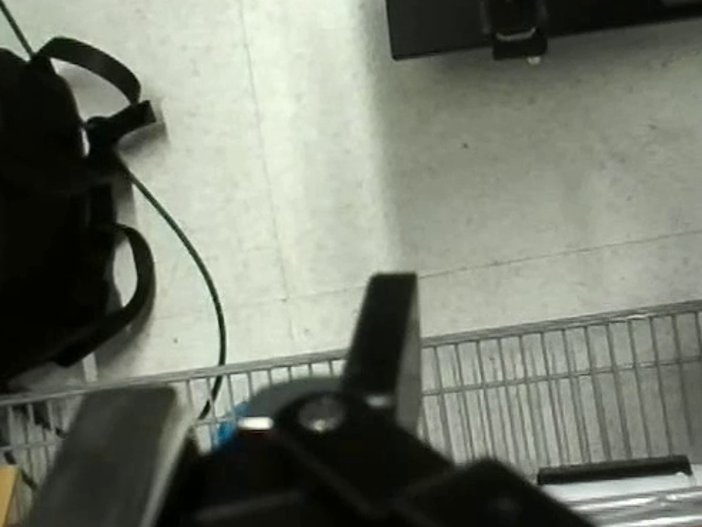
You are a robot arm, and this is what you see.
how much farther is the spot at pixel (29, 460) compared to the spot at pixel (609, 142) Approximately 0.162m.
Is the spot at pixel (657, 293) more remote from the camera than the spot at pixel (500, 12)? Yep.
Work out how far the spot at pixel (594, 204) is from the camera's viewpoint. Approximately 1.069m.
